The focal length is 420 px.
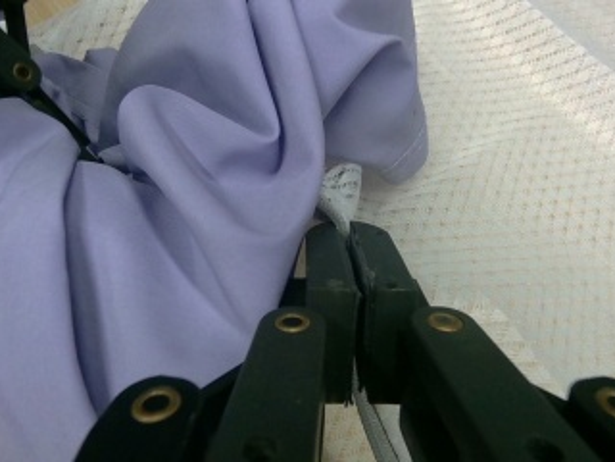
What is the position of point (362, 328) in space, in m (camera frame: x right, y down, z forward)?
(0.010, 0.018, 0.079)

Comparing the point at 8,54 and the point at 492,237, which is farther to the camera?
the point at 492,237

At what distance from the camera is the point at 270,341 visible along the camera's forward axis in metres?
0.066

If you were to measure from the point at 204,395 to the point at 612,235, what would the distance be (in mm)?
193

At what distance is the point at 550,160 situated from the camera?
19.3cm

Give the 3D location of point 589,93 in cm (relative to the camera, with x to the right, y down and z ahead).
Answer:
(13.8, -6.7, 20.3)

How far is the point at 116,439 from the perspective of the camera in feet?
0.165

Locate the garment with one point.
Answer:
[189,193]

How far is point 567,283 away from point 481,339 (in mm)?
137

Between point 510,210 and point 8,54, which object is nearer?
point 8,54

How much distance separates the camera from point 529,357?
0.165m

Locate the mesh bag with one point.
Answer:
(573, 193)

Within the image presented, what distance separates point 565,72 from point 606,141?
1.58 inches

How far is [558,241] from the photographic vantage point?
0.595 feet

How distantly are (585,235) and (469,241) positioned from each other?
0.052 metres

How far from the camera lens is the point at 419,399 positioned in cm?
7.0

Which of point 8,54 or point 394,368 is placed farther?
point 8,54

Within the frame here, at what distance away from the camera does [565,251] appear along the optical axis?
7.09 inches

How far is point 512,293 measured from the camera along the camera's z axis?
6.84 inches
